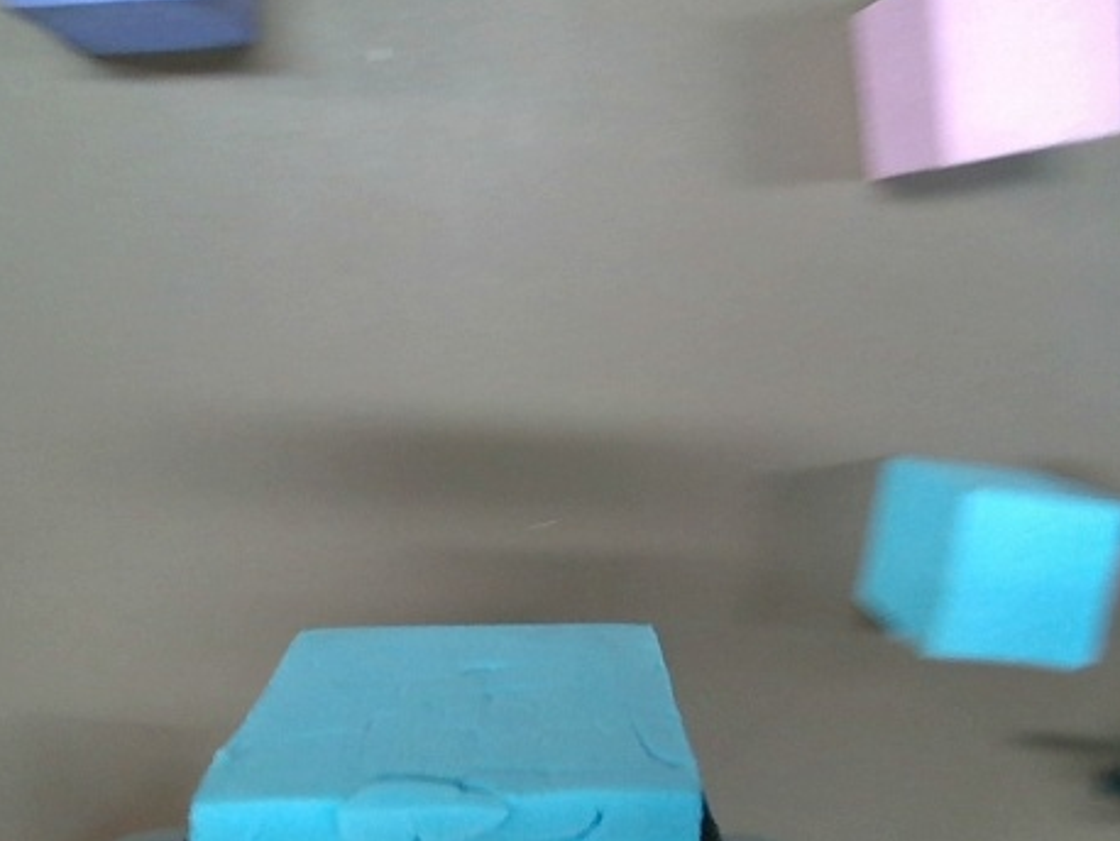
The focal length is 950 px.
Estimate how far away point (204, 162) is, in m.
0.33
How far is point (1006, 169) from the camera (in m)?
0.35
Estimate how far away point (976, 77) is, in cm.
29.1
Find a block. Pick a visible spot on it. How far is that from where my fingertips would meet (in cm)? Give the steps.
Where the fingertips would meet: pixel (471, 782), depth ≈ 16.4 cm
Block: pixel (451, 810), depth ≈ 10.5 cm
Forward = object depth − fingertip depth = 10.5 − 16.4 = -5.9 cm
Right of the fingertips ≈ 0.1 cm
Down from the fingertips ≈ -1.9 cm
Distance = √(forward² + right² + down²) = √((-5.9)² + 0.1² + (-1.9)²) = 6.2 cm
